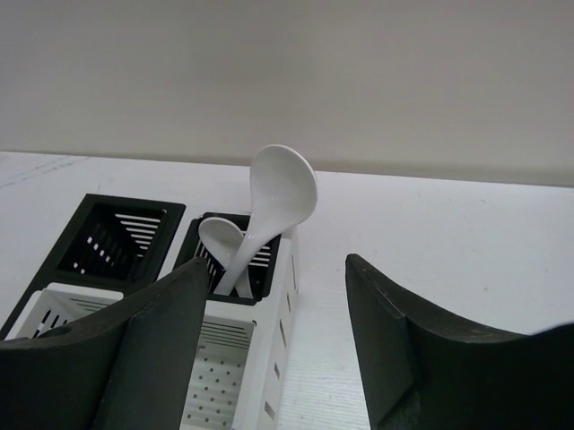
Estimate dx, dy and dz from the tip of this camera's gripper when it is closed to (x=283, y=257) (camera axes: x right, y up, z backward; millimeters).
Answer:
(1, -15, -153)

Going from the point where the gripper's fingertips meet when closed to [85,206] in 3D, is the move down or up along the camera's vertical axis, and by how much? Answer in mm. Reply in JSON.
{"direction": "up", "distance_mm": 30}

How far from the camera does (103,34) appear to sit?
398 mm

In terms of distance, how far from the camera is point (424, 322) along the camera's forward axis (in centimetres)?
7.7

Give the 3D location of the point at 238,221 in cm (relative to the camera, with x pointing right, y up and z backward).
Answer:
(-4.7, -0.4, -32.7)

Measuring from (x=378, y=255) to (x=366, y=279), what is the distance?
13.70 inches

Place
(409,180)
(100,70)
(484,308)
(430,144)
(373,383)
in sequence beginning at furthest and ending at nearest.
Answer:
(409,180) > (430,144) > (100,70) > (484,308) > (373,383)

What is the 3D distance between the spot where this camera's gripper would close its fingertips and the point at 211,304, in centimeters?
15.0

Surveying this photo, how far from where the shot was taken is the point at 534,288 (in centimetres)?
41.2

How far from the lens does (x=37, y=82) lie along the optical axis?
46.4 centimetres

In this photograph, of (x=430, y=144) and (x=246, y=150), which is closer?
(x=430, y=144)

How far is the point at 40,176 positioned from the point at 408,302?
24.72 inches

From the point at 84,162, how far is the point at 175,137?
0.550 ft

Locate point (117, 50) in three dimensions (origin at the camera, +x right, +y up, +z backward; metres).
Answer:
(-0.201, 0.196, -0.412)

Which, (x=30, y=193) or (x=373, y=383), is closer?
(x=373, y=383)

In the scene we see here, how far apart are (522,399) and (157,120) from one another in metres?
0.53

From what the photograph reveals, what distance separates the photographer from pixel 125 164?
557 millimetres

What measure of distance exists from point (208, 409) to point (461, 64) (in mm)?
444

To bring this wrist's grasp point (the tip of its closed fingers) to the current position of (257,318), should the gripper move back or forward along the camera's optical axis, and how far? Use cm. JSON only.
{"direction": "forward", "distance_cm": 12.2}

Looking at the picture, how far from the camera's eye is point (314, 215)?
0.48m

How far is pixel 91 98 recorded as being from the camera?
0.48 m

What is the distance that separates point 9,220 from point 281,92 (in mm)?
426

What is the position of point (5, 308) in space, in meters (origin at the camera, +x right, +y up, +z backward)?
(-0.342, -0.110, -0.424)

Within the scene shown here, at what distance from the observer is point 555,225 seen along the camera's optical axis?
0.46 meters

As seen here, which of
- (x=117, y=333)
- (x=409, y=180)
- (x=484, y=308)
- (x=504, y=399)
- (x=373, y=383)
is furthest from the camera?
(x=409, y=180)

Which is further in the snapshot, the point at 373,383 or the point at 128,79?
the point at 128,79

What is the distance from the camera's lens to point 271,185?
297 millimetres
